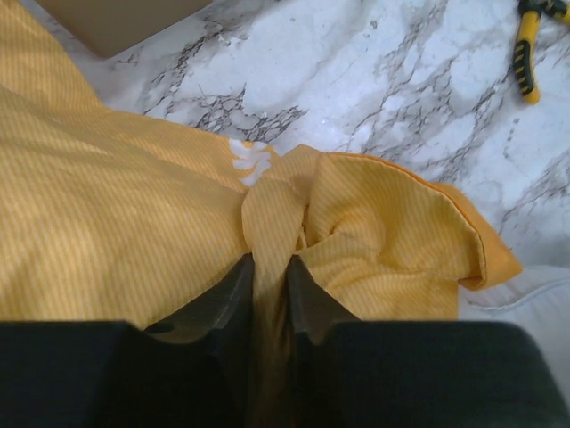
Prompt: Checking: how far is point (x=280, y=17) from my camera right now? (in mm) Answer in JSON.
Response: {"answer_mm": 305}

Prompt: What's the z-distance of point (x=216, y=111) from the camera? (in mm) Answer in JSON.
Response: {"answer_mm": 300}

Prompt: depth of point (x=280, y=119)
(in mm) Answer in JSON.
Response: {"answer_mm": 307}

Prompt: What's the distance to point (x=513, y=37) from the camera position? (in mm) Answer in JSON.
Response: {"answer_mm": 334}

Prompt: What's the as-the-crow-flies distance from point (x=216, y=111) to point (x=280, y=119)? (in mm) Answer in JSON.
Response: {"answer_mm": 55}

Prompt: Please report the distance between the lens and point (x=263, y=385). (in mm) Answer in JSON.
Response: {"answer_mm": 118}

